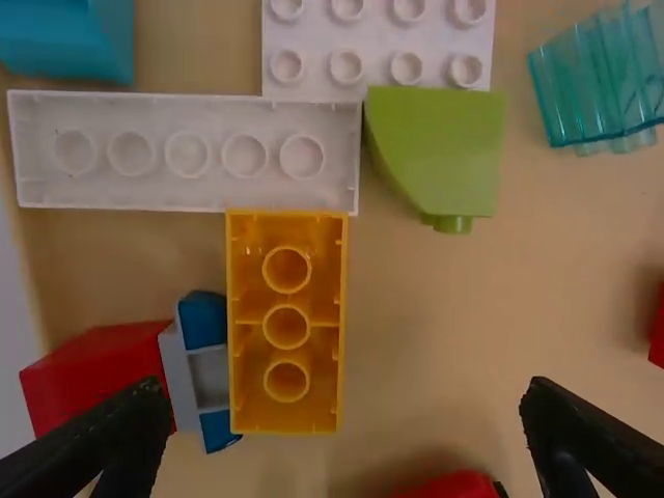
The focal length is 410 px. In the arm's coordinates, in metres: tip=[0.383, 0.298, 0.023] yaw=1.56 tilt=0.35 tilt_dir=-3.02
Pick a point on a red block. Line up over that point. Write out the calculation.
Red block: pixel (99, 377)
Where the gripper would land: (346, 366)
Offset right in the image ~ -0.069 m
Offset up in the image ~ -0.002 m
Image right, in the arm's axes = (cos(yaw), sin(yaw)) = (cos(1.56), sin(1.56)) = (0.011, 1.000)
Image up, in the arm's axes = (-sin(yaw), cos(yaw)) = (-1.000, 0.011)
Move = offset right * image right + offset up * image up = -0.069 * (0.011, 1.000) + (-0.002) * (-1.000, 0.011) = (0.001, -0.069) m
Target = tip + move = (0.383, 0.298) + (0.001, -0.069) = (0.384, 0.229) m
Distance to move = sqrt(0.001**2 + (-0.069)**2) = 0.069 m
Lined up before moving (within 0.02 m)? 0.069 >= 0.02, so no
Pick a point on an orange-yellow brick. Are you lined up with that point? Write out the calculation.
Orange-yellow brick: pixel (287, 325)
Where the gripper would land: (346, 366)
Offset right in the image ~ -0.017 m
Offset up in the image ~ 0.012 m
Image right, in the arm's axes = (cos(yaw), sin(yaw)) = (cos(1.56), sin(1.56)) = (0.011, 1.000)
Image up, in the arm's axes = (-sin(yaw), cos(yaw)) = (-1.000, 0.011)
Move = offset right * image right + offset up * image up = -0.017 * (0.011, 1.000) + 0.012 * (-1.000, 0.011) = (-0.012, -0.017) m
Target = tip + move = (0.383, 0.298) + (-0.012, -0.017) = (0.371, 0.281) m
Distance to move = sqrt((-0.012)**2 + (-0.017)**2) = 0.021 m
Lined up (within 0.02 m)? 0.021 >= 0.02, so no
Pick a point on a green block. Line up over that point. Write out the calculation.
Green block: pixel (445, 150)
Where the gripper would land: (346, 366)
Offset right in the image ~ 0.024 m
Offset up in the image ~ 0.058 m
Image right, in the arm's axes = (cos(yaw), sin(yaw)) = (cos(1.56), sin(1.56)) = (0.011, 1.000)
Image up, in the arm's axes = (-sin(yaw), cos(yaw)) = (-1.000, 0.011)
Move = offset right * image right + offset up * image up = 0.024 * (0.011, 1.000) + 0.058 * (-1.000, 0.011) = (-0.058, 0.025) m
Target = tip + move = (0.383, 0.298) + (-0.058, 0.025) = (0.325, 0.323) m
Distance to move = sqrt((-0.058)**2 + 0.025**2) = 0.063 m
Lined up before moving (within 0.02 m)? 0.063 >= 0.02, so no
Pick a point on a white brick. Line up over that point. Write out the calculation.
White brick: pixel (188, 153)
Where the gripper would land: (346, 366)
Offset right in the image ~ -0.046 m
Offset up in the image ~ 0.061 m
Image right, in the arm's axes = (cos(yaw), sin(yaw)) = (cos(1.56), sin(1.56)) = (0.011, 1.000)
Image up, in the arm's axes = (-sin(yaw), cos(yaw)) = (-1.000, 0.011)
Move = offset right * image right + offset up * image up = -0.046 * (0.011, 1.000) + 0.061 * (-1.000, 0.011) = (-0.062, -0.045) m
Target = tip + move = (0.383, 0.298) + (-0.062, -0.045) = (0.321, 0.253) m
Distance to move = sqrt((-0.062)**2 + (-0.045)**2) = 0.077 m
Lined up before moving (within 0.02 m)? 0.077 >= 0.02, so no
